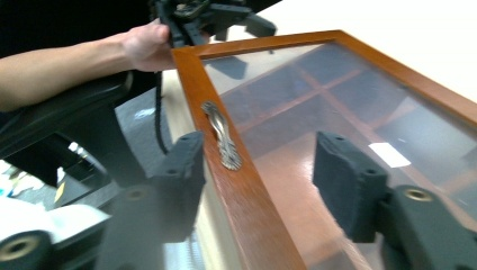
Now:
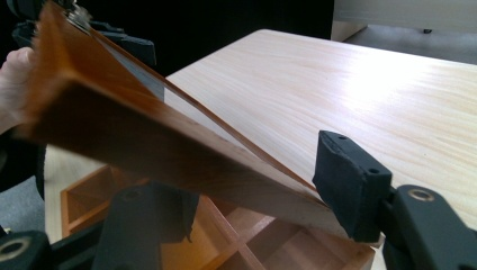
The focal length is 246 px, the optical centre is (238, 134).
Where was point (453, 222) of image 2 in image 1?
on the gripper
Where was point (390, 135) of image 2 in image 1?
out of view
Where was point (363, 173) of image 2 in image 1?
on the gripper
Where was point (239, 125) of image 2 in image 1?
hidden
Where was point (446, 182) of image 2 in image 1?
out of view
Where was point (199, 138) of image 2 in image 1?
moved
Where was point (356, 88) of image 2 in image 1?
out of view
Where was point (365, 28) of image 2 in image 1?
out of view
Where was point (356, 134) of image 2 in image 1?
out of view
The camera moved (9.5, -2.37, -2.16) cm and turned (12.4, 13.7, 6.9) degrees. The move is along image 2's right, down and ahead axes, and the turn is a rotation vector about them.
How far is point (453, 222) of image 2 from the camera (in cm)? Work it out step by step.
Match in image 1: it moves with the camera, so can't triangulate
Depth by eye ≈ 5.8 cm
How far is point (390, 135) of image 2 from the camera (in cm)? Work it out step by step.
Match in image 1: out of view, so can't triangulate
Depth by eye ≈ 29.7 cm
